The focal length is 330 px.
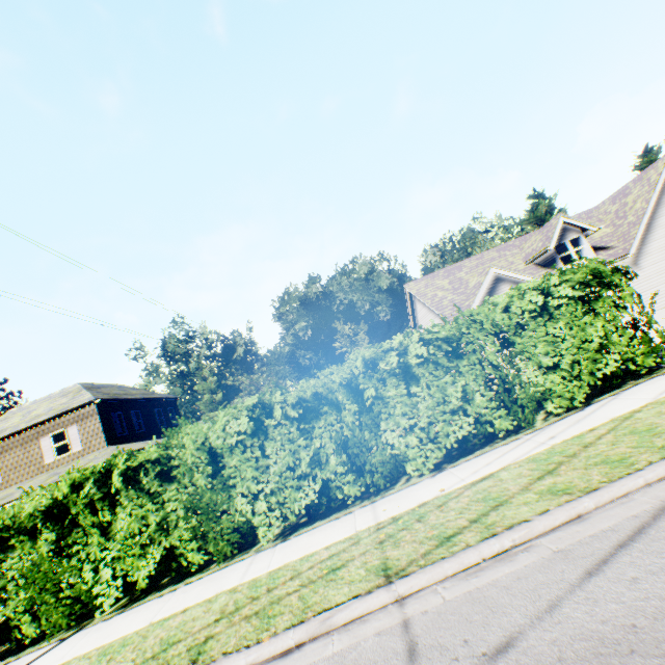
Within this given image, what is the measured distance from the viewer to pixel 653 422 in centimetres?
546

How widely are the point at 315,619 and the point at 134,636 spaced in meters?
3.88

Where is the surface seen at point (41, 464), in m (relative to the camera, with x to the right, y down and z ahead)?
(-17.48, 7.94, 19.94)

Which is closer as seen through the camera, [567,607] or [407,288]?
[567,607]

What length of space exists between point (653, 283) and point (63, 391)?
122 ft

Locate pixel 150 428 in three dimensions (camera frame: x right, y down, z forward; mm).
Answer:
(-13634, 7186, 24859)

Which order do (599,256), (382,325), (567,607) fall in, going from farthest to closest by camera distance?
(382,325) → (599,256) → (567,607)

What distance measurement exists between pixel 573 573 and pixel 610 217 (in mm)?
26299

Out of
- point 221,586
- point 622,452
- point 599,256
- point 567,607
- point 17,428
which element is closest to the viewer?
point 567,607

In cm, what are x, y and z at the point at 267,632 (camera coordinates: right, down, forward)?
(-83, 381, 423)

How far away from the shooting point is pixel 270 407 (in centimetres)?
794

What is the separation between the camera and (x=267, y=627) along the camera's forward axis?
4.34 metres

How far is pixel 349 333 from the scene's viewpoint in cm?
3175

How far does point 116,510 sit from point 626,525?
8.98 meters

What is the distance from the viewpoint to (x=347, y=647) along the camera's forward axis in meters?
3.58

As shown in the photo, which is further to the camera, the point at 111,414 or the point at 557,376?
the point at 111,414

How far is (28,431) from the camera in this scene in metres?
20.3

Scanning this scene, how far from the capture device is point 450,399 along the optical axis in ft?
26.0

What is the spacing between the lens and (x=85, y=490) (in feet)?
24.1

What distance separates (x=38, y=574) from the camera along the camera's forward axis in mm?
7168

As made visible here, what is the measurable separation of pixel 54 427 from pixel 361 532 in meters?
22.7

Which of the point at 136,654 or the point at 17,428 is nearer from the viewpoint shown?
the point at 136,654

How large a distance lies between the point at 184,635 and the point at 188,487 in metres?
3.16
